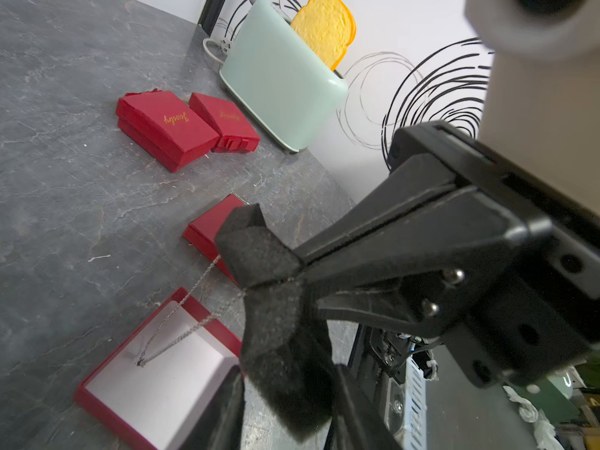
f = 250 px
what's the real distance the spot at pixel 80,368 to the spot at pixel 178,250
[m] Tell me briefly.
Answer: Between the spot at pixel 80,368 and the spot at pixel 178,250, the distance is 0.113 m.
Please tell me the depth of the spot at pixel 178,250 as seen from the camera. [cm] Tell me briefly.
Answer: Measured from the camera, the spot at pixel 178,250 is 24.6 cm away.
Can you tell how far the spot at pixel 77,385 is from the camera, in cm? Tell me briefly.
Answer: Along the camera's viewing axis, the spot at pixel 77,385 is 14.8 cm out.
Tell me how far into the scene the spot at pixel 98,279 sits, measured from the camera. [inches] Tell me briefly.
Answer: The spot at pixel 98,279 appears at a camera distance of 7.3 in.
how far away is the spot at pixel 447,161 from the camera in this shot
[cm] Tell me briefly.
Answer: The depth of the spot at pixel 447,161 is 10.3 cm.
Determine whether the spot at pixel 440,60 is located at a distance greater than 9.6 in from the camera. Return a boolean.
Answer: true
